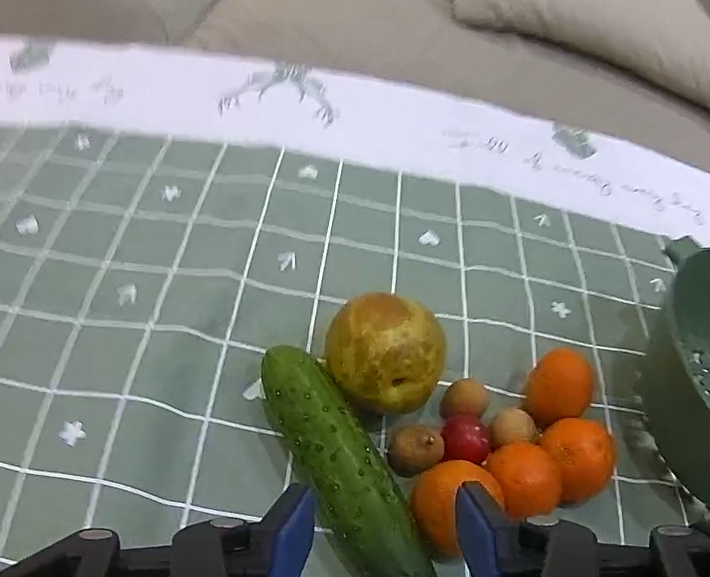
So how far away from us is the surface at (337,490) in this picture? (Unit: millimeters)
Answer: 263 millimeters
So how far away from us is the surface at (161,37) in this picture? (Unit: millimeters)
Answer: 624 millimeters
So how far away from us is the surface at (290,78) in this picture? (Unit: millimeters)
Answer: 563 millimeters
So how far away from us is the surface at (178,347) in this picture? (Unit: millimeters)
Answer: 335 millimeters
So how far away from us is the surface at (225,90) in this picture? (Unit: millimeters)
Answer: 532 millimeters
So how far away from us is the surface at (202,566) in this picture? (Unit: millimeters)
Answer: 83 millimeters
